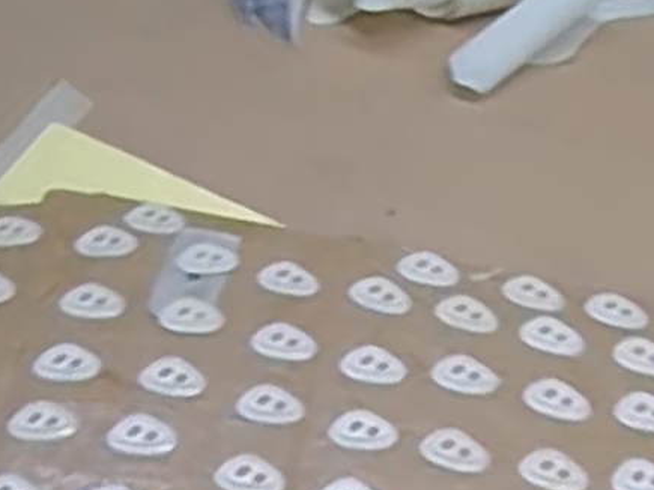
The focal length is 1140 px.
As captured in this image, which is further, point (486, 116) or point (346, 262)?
point (486, 116)

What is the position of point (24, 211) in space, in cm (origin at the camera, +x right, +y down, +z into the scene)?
(-13.4, -1.5, 50.2)

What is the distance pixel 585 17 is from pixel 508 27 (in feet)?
0.157

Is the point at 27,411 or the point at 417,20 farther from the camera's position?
the point at 417,20

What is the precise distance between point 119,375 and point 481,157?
19.8 centimetres

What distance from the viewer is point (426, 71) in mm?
564

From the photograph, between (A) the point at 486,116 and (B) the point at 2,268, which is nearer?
(B) the point at 2,268

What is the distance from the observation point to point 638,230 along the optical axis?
0.529 meters

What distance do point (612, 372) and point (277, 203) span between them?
0.163 m

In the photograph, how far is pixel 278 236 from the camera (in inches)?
20.10

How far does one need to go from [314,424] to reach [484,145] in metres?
0.167

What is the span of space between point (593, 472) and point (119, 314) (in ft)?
0.655

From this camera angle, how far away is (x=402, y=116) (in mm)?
548

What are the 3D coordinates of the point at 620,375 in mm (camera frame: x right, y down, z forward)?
(121, 53, 482)

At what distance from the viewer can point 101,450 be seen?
1.464 feet

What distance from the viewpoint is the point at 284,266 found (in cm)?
49.7

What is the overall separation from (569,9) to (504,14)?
34 mm

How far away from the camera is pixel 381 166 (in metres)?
0.533

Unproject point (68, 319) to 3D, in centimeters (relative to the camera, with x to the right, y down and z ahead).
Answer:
(-10.7, 3.0, 47.5)

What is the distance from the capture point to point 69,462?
44.3 centimetres

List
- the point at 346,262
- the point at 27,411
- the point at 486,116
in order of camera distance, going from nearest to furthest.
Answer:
the point at 27,411 < the point at 346,262 < the point at 486,116

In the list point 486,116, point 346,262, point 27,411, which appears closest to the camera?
point 27,411

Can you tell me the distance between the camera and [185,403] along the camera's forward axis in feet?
1.510
